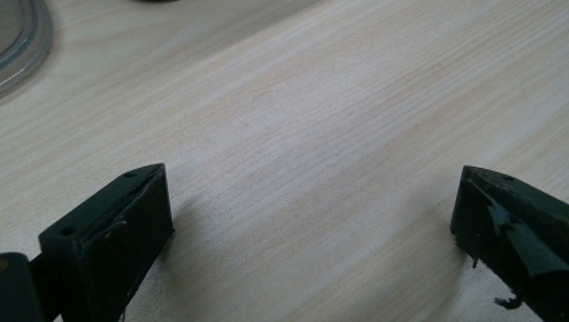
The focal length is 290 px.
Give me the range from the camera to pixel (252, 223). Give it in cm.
Along the camera's viewing axis, pixel (252, 223) is 9.6 cm out.
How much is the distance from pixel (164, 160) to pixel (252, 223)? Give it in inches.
Pixel (164, 160) and pixel (252, 223) are 1.6 in apart.
